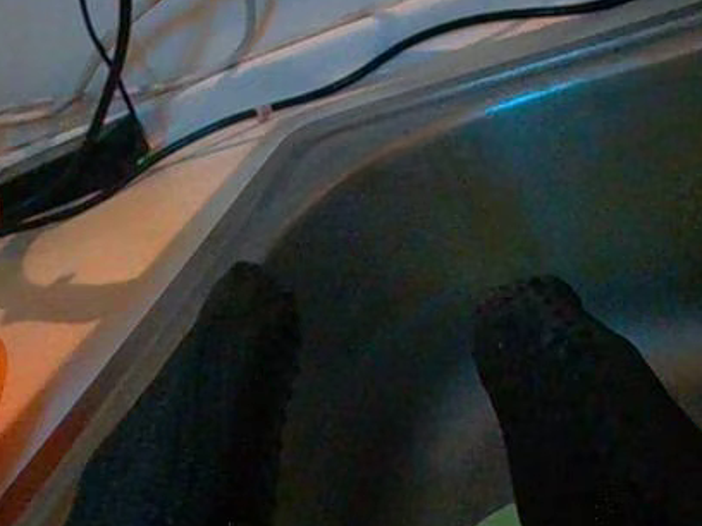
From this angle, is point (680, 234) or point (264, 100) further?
point (264, 100)

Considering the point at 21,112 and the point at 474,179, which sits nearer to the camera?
the point at 474,179

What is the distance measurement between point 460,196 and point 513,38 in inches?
4.16

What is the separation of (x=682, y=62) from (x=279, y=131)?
0.23 metres

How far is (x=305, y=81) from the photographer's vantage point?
17.36 inches

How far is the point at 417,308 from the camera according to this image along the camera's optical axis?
0.35m

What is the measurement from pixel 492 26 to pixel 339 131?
109mm

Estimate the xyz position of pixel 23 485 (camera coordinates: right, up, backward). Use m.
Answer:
(-0.098, -0.067, -0.206)

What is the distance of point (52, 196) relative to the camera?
1.554ft

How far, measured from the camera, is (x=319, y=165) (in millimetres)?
347

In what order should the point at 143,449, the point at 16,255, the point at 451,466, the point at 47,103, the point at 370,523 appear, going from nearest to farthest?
the point at 143,449, the point at 370,523, the point at 451,466, the point at 16,255, the point at 47,103

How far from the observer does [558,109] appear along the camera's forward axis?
1.046 ft

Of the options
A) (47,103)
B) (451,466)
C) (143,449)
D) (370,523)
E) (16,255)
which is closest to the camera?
(143,449)

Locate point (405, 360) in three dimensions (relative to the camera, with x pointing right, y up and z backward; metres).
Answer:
(0.027, -0.048, -0.344)

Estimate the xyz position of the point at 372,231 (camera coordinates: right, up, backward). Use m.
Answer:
(0.010, 0.016, -0.332)

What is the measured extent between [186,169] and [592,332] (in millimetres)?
381

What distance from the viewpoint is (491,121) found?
32.8 centimetres

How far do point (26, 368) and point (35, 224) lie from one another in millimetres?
207

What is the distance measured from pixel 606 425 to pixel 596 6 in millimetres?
342

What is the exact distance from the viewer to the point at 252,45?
0.45 meters

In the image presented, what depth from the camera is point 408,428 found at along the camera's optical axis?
34.1 cm

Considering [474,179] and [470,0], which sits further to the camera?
[470,0]

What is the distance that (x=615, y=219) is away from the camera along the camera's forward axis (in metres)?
0.34
